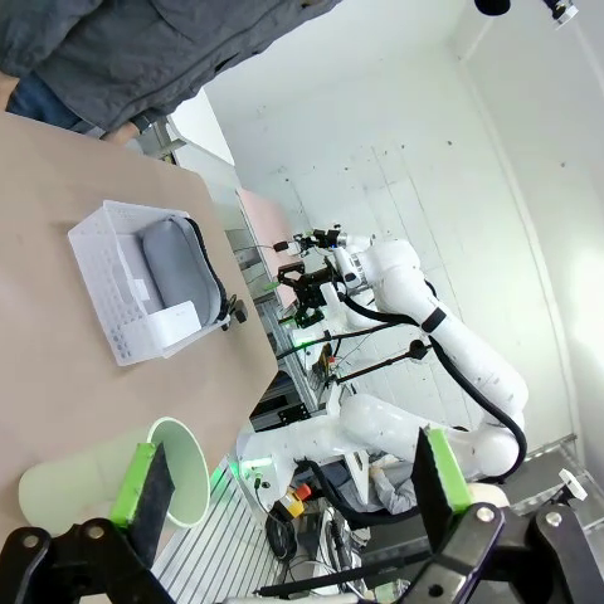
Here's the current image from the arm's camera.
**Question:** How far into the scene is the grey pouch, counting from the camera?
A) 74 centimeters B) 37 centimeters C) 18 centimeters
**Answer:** A)

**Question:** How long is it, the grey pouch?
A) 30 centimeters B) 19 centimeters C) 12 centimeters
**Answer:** B)

